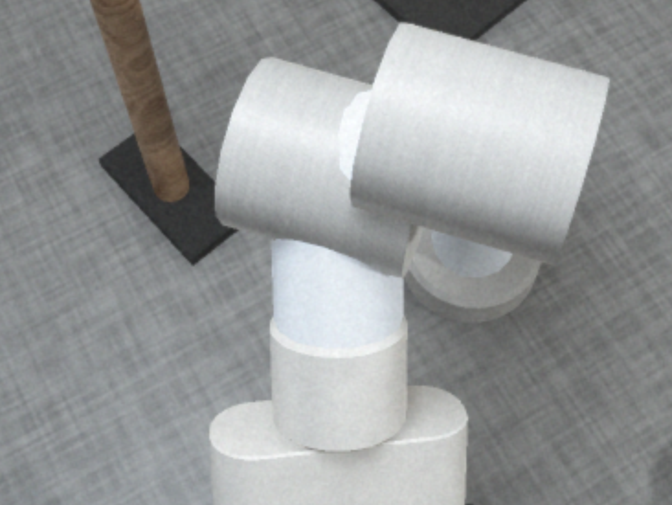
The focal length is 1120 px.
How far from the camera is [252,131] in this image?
431 mm

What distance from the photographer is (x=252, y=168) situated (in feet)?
1.42

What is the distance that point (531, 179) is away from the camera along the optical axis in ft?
1.25

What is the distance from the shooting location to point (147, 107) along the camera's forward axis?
0.68 m

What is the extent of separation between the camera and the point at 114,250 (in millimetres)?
791

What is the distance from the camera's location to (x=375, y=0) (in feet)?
2.87

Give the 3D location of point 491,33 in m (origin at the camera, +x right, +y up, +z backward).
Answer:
(0.121, 0.171, -0.864)

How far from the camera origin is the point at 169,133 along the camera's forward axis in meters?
0.71

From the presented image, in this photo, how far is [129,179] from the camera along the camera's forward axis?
797 mm

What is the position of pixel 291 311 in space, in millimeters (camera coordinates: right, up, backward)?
(-19, -24, -468)

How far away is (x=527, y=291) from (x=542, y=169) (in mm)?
384

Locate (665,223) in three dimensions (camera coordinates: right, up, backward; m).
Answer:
(0.236, 0.021, -0.795)

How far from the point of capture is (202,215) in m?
0.79
